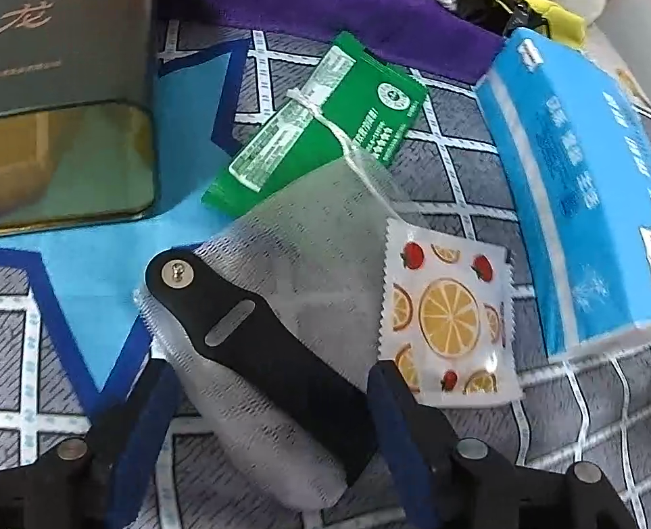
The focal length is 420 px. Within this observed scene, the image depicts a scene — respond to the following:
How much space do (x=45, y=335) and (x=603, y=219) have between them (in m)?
0.201

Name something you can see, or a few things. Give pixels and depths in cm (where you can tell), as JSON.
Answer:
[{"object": "dark green tin", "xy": [42, 63], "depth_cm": 7.6}, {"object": "green packet", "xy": [308, 149], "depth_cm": 15.9}, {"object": "grey mesh pouch", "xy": [313, 225]}, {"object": "fruit-print sachet", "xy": [448, 313], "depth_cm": 14.8}]

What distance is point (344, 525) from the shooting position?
0.112 meters

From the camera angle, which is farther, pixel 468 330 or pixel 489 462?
pixel 468 330

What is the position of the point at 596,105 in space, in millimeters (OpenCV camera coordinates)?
(133, -75, 159)

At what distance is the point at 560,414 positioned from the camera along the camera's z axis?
0.500ft

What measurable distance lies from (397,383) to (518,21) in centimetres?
20.8

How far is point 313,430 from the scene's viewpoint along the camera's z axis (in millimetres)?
118

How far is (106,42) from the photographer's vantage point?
85mm

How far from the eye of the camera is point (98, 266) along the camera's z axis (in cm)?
12.2

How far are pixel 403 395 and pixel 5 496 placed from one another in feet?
0.305

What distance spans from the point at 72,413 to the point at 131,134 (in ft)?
0.271

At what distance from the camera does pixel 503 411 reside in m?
0.144

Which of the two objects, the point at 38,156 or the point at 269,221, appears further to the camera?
the point at 269,221

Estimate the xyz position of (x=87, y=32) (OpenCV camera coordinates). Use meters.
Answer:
(-0.061, -0.062, 0.084)

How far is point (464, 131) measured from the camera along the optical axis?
0.664 feet

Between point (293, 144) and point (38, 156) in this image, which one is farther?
point (293, 144)

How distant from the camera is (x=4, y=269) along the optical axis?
11.0 centimetres
